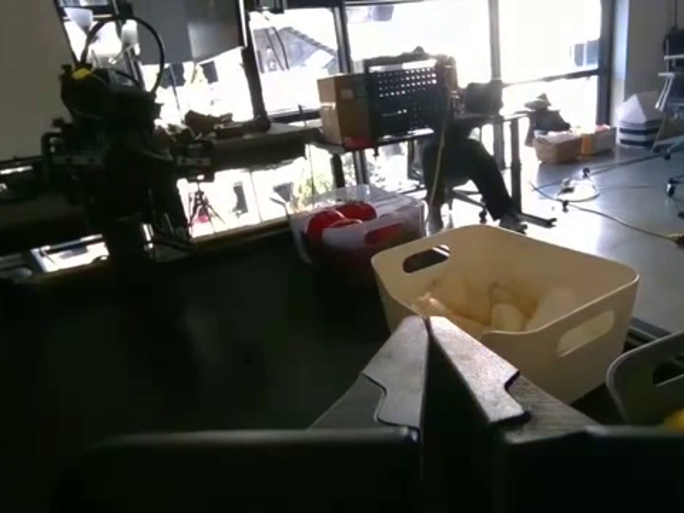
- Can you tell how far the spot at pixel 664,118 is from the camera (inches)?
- About 168.0 in.
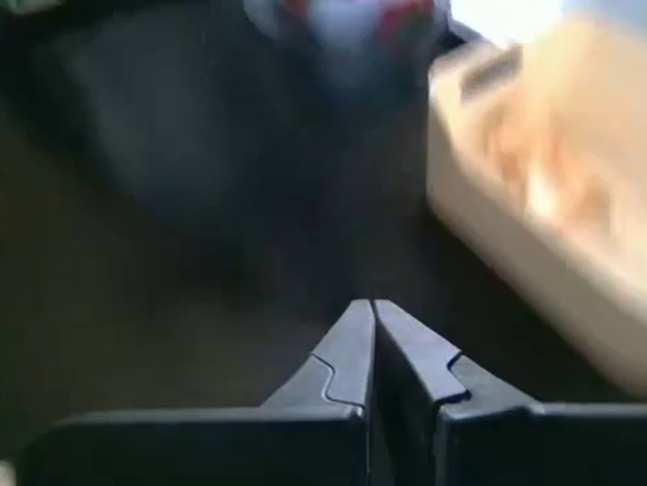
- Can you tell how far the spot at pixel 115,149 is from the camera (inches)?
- About 13.3 in.
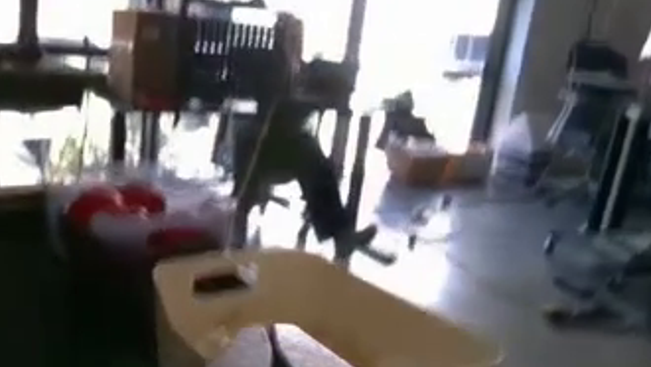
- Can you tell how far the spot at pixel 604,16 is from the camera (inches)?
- About 200.8 in.
